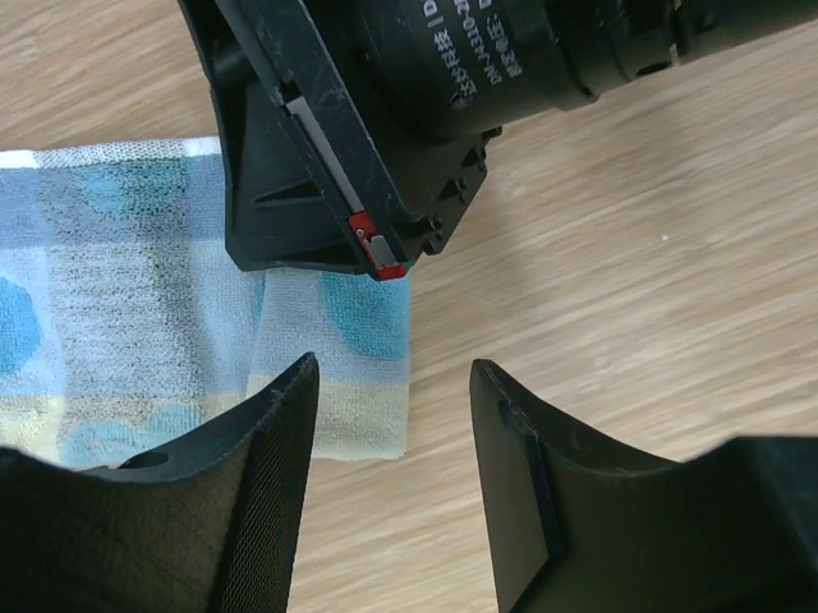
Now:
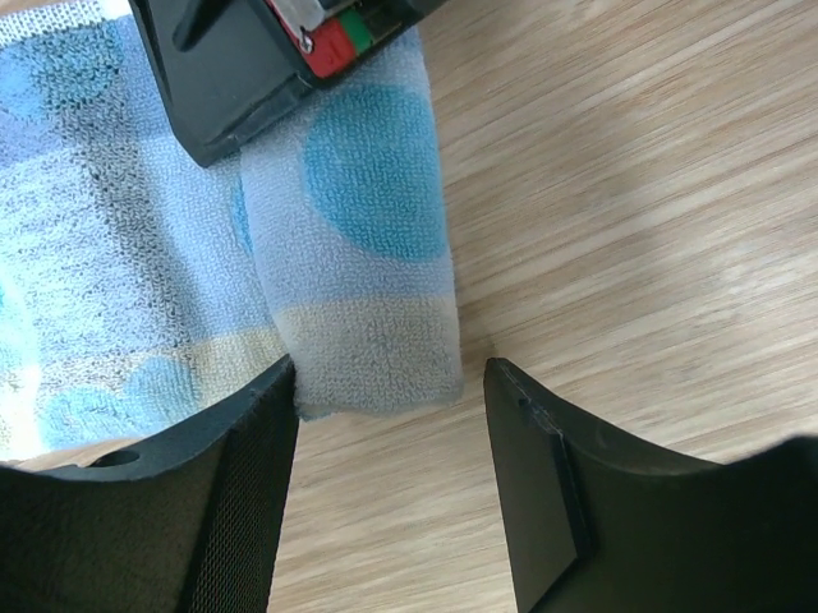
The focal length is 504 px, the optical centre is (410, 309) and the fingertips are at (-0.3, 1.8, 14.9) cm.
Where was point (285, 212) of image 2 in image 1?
[303, 313]
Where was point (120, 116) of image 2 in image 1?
[180, 223]
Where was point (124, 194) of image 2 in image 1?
[174, 280]
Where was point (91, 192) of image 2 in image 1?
[151, 277]
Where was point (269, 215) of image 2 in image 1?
[287, 311]
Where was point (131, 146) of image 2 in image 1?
[184, 244]
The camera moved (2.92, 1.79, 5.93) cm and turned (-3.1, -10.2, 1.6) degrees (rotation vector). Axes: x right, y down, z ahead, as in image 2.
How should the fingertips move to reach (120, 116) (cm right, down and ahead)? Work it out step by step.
Match in image 1: (180, 223)
Lens distortion: small
Corrected for the turn = (180, 223) rotated by (3.1, 10.2, -1.6) degrees = (277, 206)
Disparity in x = 277 - 120 = 157 px
Pixels from centre = 277 - 410 = -133 px
Depth = (focal length * move right - pixels from centre * move ahead) / disparity = (504 * 2.92 - (-133) * 5.93) / 157 = (1471.68 - (-788.69)) / 157 = 2260.37 / 157 = 14.4 cm
Right of the camera = (x - centre x) * depth / focal length = (120 - 410) * 14.4 / 504 = -8.3 cm
Down from the camera = (y - centre y) * depth / focal length = (116 - 309) * 14.4 / 504 = -5.5 cm
Offset = (right, down, depth) - fingertips = (-8.3, -5.5, 14.4) - (-0.3, 1.8, 14.9) = (-8.0, -7.3, -0.5) cm
Would the fingertips close on that exact spot? no
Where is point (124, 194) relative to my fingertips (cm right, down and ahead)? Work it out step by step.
Match in image 1: (174, 280)
Lens distortion: small
Corrected for the turn = (174, 280) rotated by (3.1, 10.2, -1.6) degrees = (274, 260)
Disparity in x = 274 - 124 = 150 px
Pixels from centre = 274 - 410 = -136 px
Depth = (focal length * move right - pixels from centre * move ahead) / disparity = (504 * 2.92 - (-136) * 5.93) / 150 = (1471.68 - (-806.48)) / 150 = 2278.16 / 150 = 15.2 cm
Right of the camera = (x - centre x) * depth / focal length = (124 - 410) * 15.2 / 504 = -8.6 cm
Down from the camera = (y - centre y) * depth / focal length = (194 - 309) * 15.2 / 504 = -3.5 cm
Offset = (right, down, depth) - fingertips = (-8.6, -3.5, 15.2) - (-0.3, 1.8, 14.9) = (-8.3, -5.3, 0.3) cm
Would the fingertips close on that exact spot? no
